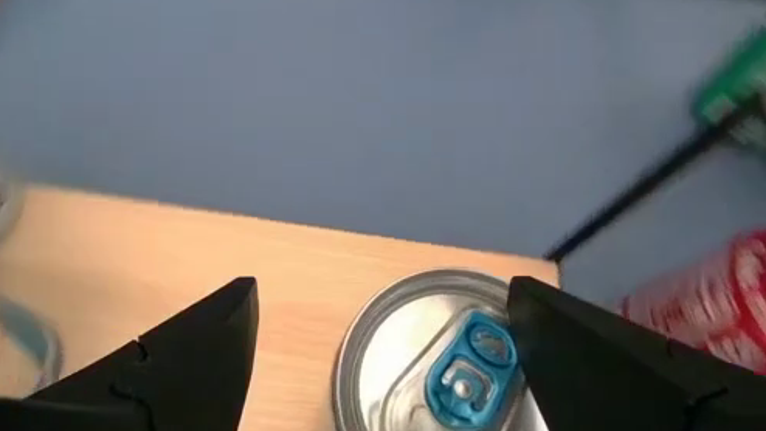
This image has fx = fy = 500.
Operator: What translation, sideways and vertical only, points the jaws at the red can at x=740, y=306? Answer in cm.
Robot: 16.0 centimetres right, 5.3 centimetres down
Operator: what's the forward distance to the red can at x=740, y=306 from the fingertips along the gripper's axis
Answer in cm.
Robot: 8.7 centimetres
